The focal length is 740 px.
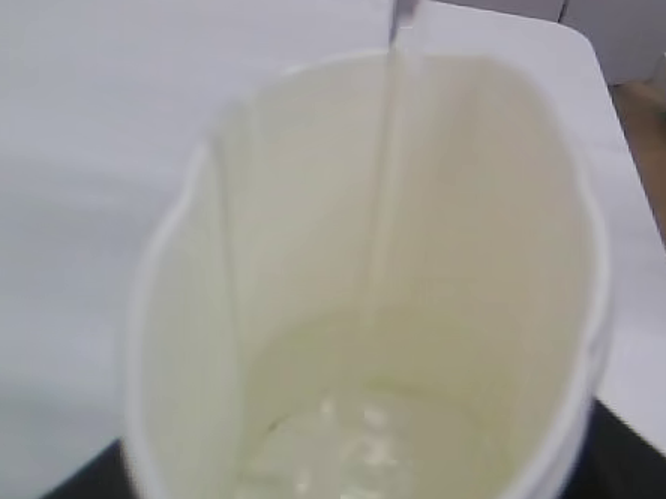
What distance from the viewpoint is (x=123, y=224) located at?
28.9 cm

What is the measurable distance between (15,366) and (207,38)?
0.784 feet

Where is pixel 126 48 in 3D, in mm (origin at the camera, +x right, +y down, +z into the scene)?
(-109, -106, 393)

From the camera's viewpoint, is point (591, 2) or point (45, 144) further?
point (591, 2)

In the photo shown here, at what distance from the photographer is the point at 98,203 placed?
29.6 cm

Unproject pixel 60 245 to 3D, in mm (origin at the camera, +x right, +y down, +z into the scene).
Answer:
(-99, -2, 276)

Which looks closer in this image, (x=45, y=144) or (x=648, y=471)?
(x=648, y=471)

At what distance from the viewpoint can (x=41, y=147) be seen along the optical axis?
31.8cm

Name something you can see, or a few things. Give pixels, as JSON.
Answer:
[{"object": "water", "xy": [336, 477]}, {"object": "paper cup", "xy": [380, 336]}]

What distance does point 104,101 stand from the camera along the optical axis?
352 mm

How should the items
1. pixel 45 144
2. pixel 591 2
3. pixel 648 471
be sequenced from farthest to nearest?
pixel 591 2, pixel 45 144, pixel 648 471

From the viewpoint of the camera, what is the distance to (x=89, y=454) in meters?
0.213

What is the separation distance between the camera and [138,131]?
0.338 metres

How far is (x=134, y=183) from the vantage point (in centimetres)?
30.9

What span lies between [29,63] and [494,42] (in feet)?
0.898

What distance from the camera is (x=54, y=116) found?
337 mm

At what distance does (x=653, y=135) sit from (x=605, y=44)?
0.973 feet

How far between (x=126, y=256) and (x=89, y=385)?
59 mm
